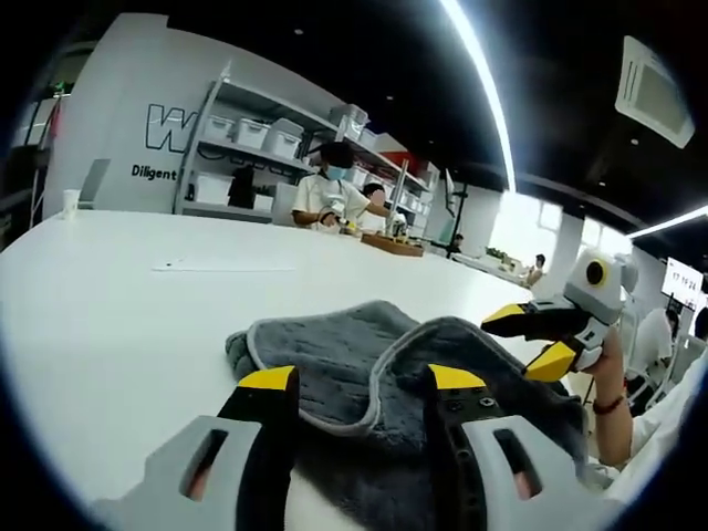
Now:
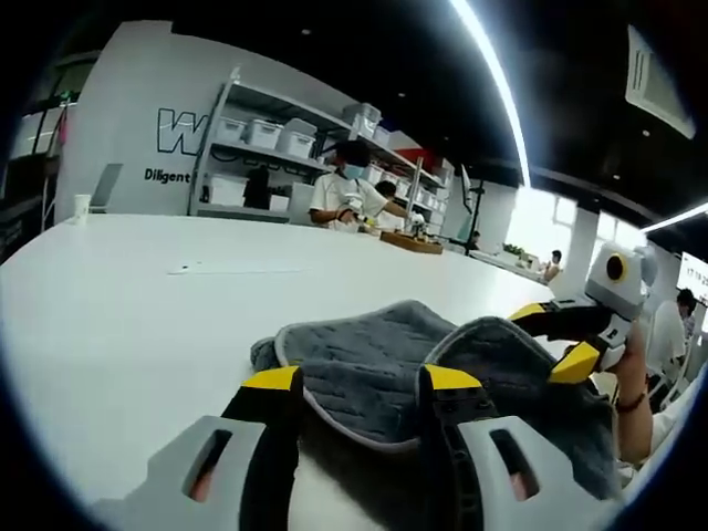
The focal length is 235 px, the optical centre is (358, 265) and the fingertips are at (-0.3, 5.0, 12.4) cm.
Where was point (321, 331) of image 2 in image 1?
[291, 326]
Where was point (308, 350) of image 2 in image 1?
[277, 343]
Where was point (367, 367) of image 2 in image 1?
[330, 360]
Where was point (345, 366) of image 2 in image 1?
[310, 359]
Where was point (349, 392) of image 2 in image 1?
[311, 382]
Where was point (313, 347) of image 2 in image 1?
[282, 341]
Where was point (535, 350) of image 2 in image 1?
[495, 349]
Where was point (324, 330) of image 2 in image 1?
[294, 325]
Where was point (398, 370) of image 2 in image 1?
[360, 364]
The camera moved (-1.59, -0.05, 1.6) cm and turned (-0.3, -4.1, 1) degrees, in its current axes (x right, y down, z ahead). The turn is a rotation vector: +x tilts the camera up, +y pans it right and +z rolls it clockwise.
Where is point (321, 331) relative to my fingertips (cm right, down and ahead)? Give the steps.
In image 1: (291, 326)
Lens distortion: too large to triangulate
Depth by eye ≈ 21.0 cm
Right of the camera ≈ -3.4 cm
Down from the camera ≈ 6.1 cm
From the fingertips = (right, down, depth) - fingertips = (-3.4, 6.1, 21.0) - (-0.3, 5.0, 12.4) = (-3.1, 1.1, 8.6) cm
Would closing now pinch that exact spot? no
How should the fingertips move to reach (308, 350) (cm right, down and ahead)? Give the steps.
In image 1: (277, 343)
Lens distortion: too large to triangulate
Depth by eye ≈ 18.0 cm
Right of the camera ≈ -4.1 cm
Down from the camera ≈ 6.9 cm
From the fingertips = (right, down, depth) - fingertips = (-4.1, 6.9, 18.0) - (-0.3, 5.0, 12.4) = (-3.8, 1.9, 5.6) cm
Would closing now pinch that exact spot? no
